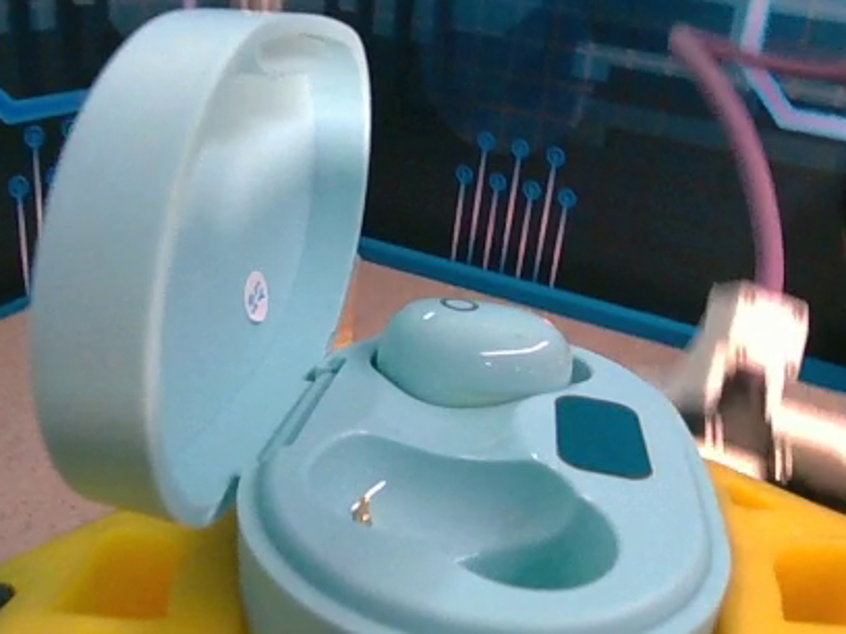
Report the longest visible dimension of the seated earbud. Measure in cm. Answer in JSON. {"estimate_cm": 2.0}
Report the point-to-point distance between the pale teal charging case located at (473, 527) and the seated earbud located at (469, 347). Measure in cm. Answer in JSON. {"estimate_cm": 1.8}
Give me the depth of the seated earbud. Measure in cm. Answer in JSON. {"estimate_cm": 7.9}
